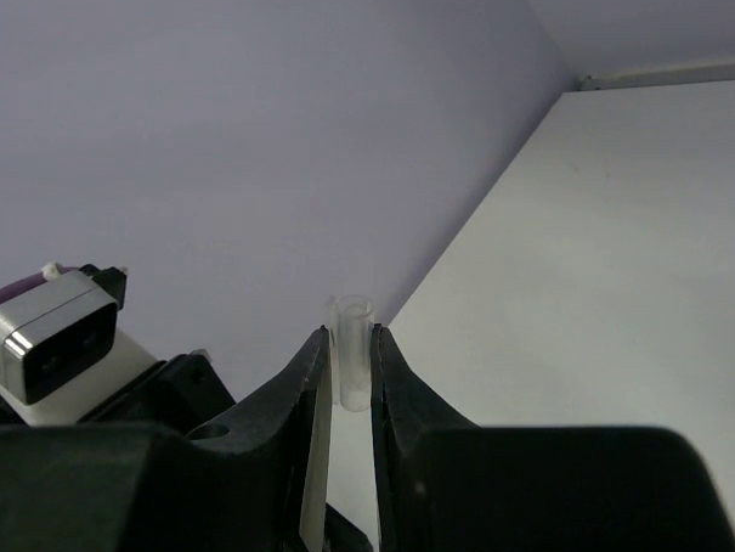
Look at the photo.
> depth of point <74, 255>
The depth is 568 millimeters.
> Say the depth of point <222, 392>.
The camera is 234 millimeters from point <222, 392>.
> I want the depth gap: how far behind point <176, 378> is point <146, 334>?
Around 404 millimeters, I think.
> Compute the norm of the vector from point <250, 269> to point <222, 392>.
That's roughly 432 millimeters.
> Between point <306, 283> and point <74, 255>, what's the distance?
The distance is about 289 millimeters.
